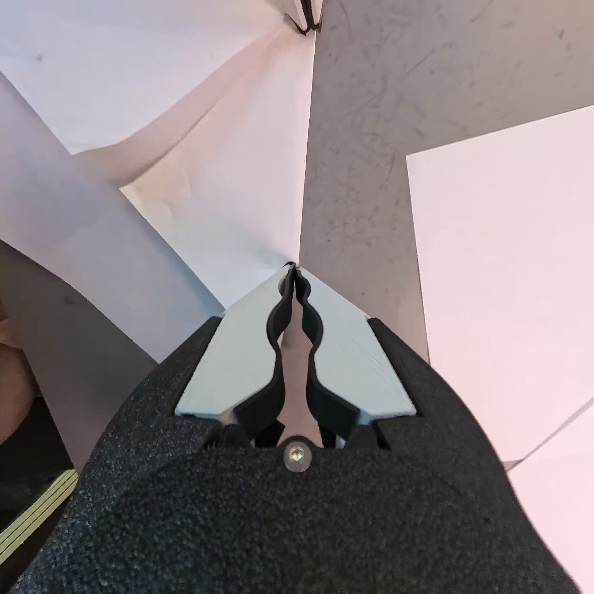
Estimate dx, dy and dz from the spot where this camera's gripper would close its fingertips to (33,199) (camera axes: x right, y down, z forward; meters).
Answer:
(-0.162, -0.046, 0.000)

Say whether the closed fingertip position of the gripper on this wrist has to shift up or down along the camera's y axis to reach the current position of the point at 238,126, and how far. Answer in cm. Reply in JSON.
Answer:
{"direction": "up", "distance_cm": 7.9}

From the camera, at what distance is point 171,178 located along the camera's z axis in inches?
5.72

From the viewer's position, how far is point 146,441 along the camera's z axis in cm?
5.8

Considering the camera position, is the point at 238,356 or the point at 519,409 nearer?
the point at 238,356

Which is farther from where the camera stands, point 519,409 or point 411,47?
point 519,409

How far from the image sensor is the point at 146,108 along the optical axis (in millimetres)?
137

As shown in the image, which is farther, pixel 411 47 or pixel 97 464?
pixel 411 47

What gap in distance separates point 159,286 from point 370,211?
141 millimetres

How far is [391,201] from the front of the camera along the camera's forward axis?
14.1 centimetres

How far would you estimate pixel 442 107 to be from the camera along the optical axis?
12.8cm

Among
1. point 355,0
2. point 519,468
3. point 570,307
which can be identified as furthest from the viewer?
point 519,468

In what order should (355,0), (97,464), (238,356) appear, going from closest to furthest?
1. (97,464)
2. (238,356)
3. (355,0)

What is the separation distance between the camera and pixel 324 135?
13.5 cm

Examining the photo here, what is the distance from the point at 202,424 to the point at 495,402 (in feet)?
0.643

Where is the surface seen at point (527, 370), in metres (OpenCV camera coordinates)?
(0.150, 0.048, 0.162)

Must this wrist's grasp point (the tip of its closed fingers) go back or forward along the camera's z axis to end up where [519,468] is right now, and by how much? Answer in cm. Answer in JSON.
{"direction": "forward", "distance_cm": 2.9}

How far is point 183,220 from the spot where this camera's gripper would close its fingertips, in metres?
0.076

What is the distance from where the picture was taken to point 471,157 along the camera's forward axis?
133mm

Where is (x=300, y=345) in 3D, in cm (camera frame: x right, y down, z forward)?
(0.2, 3.3, 16.8)

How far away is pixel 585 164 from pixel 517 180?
0.033 m

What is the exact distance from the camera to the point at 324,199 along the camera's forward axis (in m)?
0.143

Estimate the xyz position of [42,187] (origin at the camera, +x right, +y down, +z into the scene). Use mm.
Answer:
(-154, -66, 151)

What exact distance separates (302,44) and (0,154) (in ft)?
0.605

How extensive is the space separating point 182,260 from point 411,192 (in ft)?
0.467

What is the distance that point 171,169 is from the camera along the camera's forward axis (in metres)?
0.144

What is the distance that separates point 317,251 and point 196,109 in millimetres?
101
